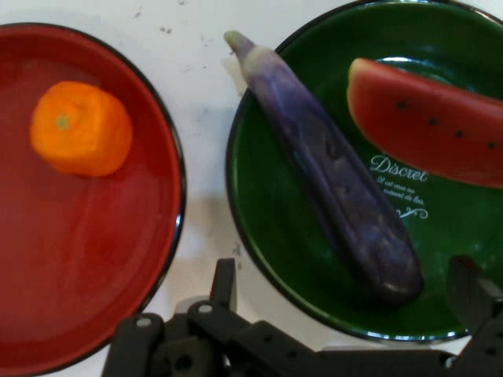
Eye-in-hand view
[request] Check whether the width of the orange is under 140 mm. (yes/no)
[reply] Yes
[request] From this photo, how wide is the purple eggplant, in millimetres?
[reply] 39 mm
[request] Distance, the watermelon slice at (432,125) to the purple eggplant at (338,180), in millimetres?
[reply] 63 mm
